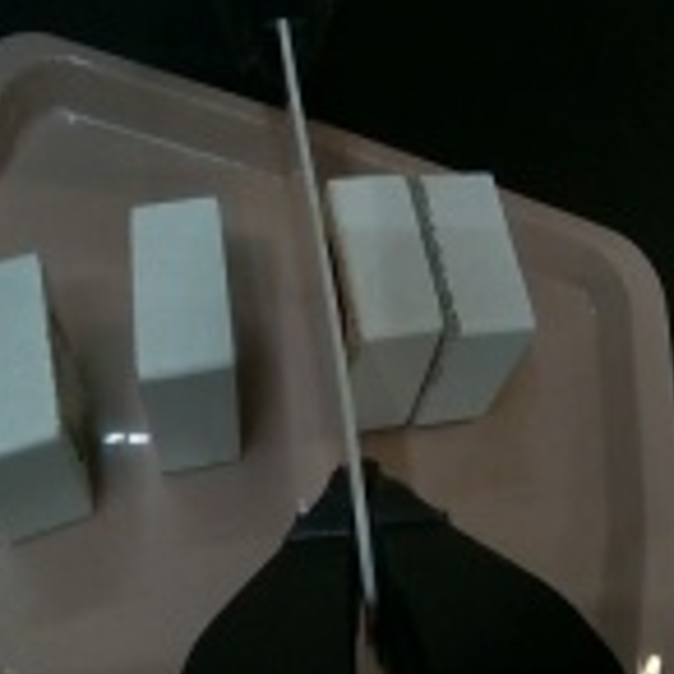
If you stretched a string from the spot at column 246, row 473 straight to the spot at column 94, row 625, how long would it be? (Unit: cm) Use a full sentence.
distance from the spot at column 246, row 473 to the spot at column 94, row 625 is roughly 4.3 cm

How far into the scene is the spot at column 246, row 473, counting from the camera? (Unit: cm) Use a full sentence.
The camera sees the spot at column 246, row 473 at a depth of 17.6 cm.

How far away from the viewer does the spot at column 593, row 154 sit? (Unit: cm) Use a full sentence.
Looking through the camera, the spot at column 593, row 154 is about 22.8 cm away.

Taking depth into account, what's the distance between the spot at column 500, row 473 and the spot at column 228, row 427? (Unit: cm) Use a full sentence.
The actual distance between the spot at column 500, row 473 and the spot at column 228, row 427 is close to 6.9 cm.

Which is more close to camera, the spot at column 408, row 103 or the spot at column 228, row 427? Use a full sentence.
Depth-wise, of the spot at column 408, row 103 and the spot at column 228, row 427, the nearer is the spot at column 228, row 427.

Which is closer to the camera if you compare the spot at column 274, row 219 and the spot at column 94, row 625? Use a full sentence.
Between the spot at column 274, row 219 and the spot at column 94, row 625, the lens is nearest to the spot at column 94, row 625.

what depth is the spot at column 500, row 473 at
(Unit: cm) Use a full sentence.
Relative to the camera, the spot at column 500, row 473 sits at a depth of 18.1 cm.

